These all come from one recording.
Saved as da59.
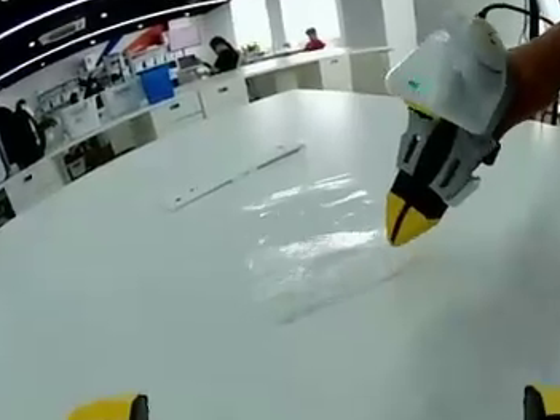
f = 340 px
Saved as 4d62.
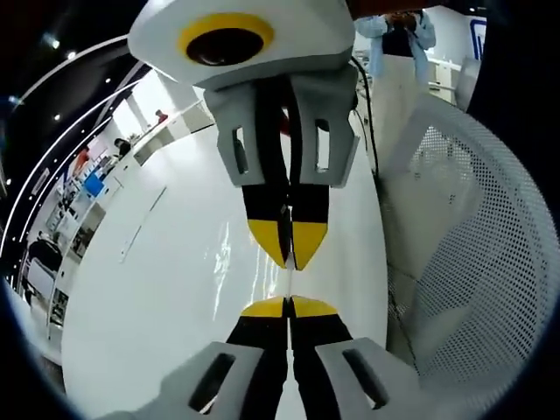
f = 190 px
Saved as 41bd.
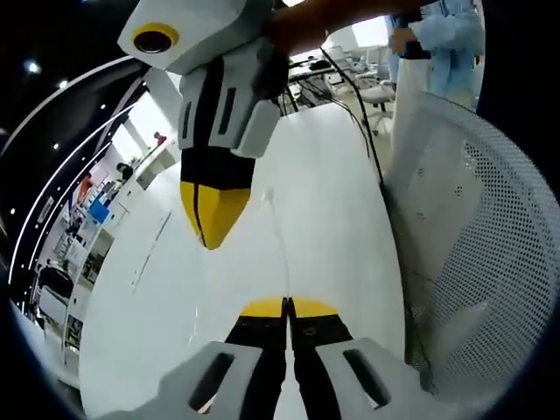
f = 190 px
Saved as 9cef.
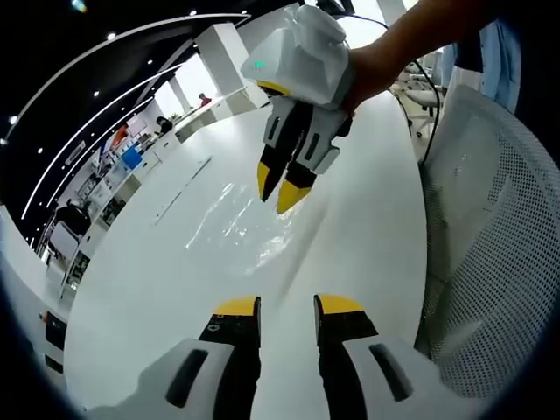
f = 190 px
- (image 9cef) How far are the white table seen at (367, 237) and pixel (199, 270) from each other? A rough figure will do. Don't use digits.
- twenty-five centimetres
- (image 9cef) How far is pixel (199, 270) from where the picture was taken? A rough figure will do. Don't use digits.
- twenty-six centimetres
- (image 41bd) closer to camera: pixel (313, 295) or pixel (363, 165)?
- pixel (313, 295)
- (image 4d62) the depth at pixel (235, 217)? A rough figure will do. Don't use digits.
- thirty-two centimetres
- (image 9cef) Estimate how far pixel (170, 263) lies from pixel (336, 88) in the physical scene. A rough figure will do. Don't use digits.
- thirty-seven centimetres
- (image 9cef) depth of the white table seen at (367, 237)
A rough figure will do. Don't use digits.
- twenty-one centimetres
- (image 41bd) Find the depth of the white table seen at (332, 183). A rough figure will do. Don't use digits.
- thirty-two centimetres
